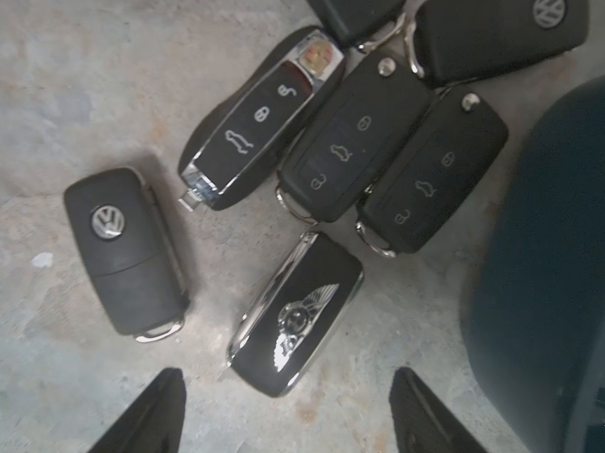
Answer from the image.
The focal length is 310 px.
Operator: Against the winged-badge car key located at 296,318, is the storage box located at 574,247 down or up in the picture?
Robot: Up
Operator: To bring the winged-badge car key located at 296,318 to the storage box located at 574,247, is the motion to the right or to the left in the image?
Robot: Right
